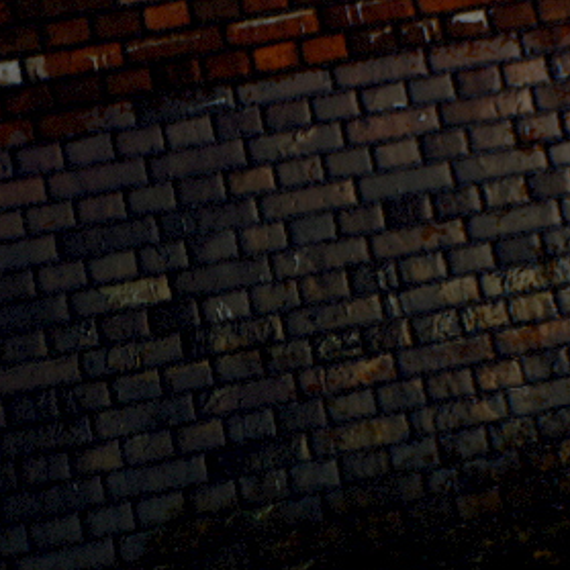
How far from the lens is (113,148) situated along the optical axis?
6.63 ft

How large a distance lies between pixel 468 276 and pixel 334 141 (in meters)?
0.59

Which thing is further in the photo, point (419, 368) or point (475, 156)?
point (475, 156)

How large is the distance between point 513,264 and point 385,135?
0.57m

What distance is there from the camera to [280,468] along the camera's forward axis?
1932 mm

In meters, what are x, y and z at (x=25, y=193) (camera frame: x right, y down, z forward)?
(-0.79, -0.28, 1.93)

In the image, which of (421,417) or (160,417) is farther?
(421,417)

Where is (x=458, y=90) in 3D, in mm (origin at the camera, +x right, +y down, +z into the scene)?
(522, -595, 2312)

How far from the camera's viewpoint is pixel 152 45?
2.10m

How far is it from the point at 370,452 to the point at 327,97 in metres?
1.11

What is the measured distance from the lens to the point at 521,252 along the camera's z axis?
2251 millimetres

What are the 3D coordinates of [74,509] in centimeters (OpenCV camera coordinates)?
(-61, 66, 177)

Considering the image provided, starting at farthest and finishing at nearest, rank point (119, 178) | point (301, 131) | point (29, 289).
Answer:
1. point (301, 131)
2. point (119, 178)
3. point (29, 289)

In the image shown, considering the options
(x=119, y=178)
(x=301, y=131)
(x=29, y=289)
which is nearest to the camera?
(x=29, y=289)

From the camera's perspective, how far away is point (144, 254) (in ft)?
6.48

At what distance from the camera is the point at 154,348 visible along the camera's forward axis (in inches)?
75.8

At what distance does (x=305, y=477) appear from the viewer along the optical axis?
6.38 feet

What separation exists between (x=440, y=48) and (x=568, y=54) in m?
0.42

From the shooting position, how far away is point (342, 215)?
2142 millimetres

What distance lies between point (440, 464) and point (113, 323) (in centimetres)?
108

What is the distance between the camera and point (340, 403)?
202 centimetres

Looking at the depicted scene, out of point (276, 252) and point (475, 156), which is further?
point (475, 156)

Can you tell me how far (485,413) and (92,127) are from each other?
1.49m
